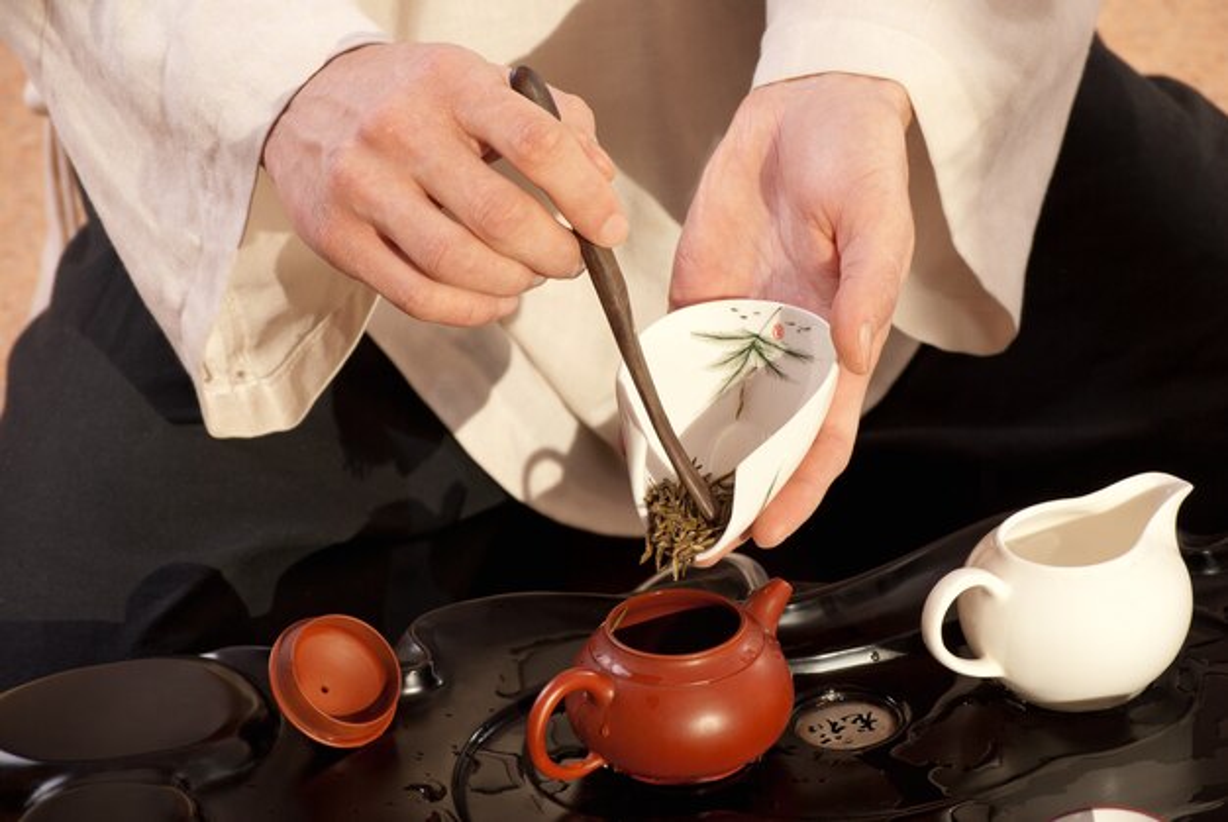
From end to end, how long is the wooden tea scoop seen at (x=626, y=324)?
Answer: 173 mm.
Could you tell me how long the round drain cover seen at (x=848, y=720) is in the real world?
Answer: 40 mm.
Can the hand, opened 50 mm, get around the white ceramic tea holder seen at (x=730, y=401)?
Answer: No.
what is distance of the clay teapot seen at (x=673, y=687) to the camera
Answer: 832 mm.
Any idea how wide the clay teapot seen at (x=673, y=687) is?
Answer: 93 mm.
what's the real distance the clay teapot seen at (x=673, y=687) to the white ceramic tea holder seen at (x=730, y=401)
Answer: 157 mm.
